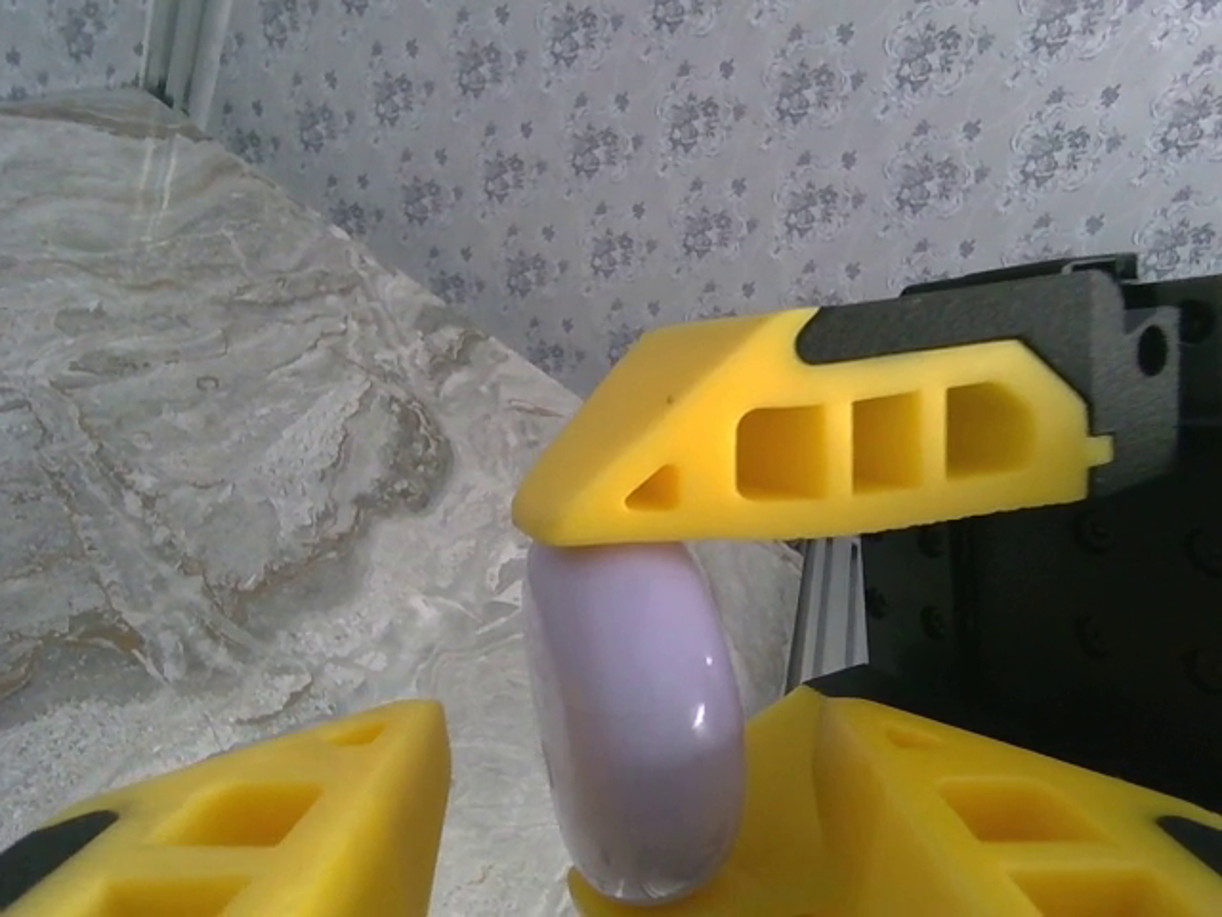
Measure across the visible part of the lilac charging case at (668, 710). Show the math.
True size ~ 2.2 cm
Edges: (541, 732), (739, 699)
Size in pixels = sqrt((739 - 541)**2 + (732 - 699)**2) = 201 px
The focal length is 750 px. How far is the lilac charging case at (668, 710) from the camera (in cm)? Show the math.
Depth = focal length * true size / size in pixels = 750 * 2.2 / 201 = 8.2 cm
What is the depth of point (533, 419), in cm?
60.8
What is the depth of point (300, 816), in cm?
7.1
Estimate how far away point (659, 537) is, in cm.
8.3
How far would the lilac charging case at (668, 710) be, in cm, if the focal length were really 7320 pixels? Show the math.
Depth = focal length * true size / size in pixels = 7320 * 2.2 / 201 = 80.1 cm
